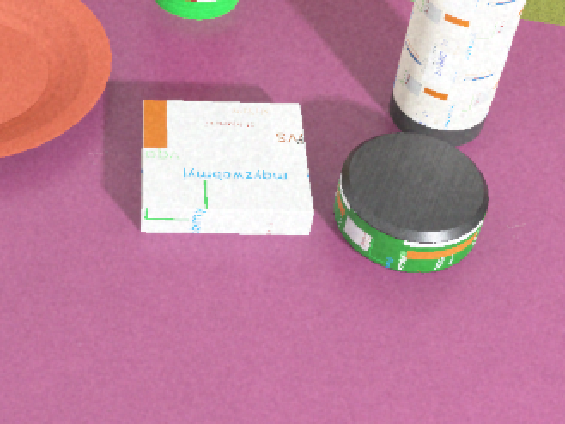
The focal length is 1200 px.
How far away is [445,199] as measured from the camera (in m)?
0.67

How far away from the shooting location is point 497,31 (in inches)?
26.99

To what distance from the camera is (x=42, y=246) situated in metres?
0.66

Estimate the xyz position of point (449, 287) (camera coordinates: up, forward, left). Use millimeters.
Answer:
(-42, 677, -93)

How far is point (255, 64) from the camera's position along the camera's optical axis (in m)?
0.78

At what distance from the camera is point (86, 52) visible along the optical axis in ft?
2.47

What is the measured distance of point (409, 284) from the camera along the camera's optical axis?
26.57 inches

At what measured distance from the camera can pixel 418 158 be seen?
69.2 centimetres

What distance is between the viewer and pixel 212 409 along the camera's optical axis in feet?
1.99

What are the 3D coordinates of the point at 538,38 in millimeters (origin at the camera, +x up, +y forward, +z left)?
(120, 835, -177)

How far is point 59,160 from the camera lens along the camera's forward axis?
706 millimetres
